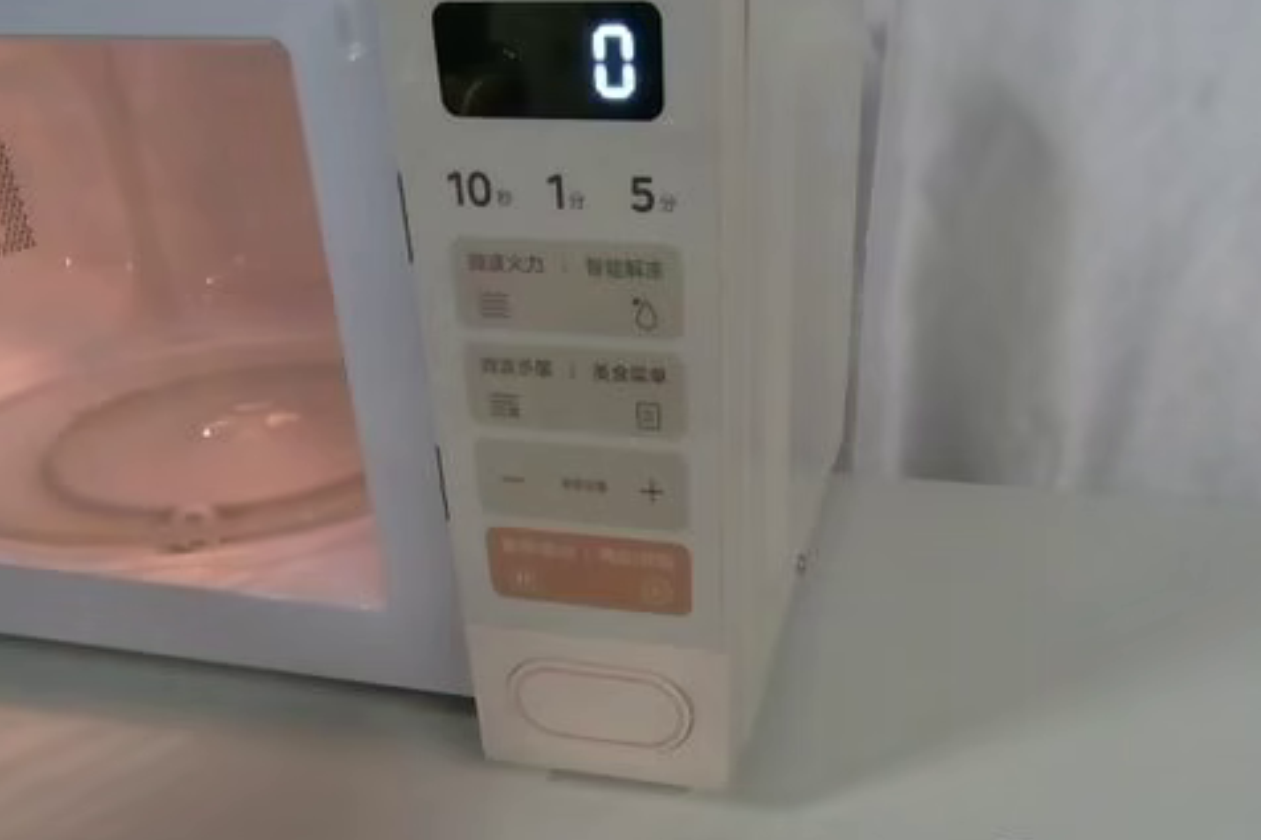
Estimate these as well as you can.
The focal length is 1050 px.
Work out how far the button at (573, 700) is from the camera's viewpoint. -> roughly 31.7 cm
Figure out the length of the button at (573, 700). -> roughly 5.7 cm
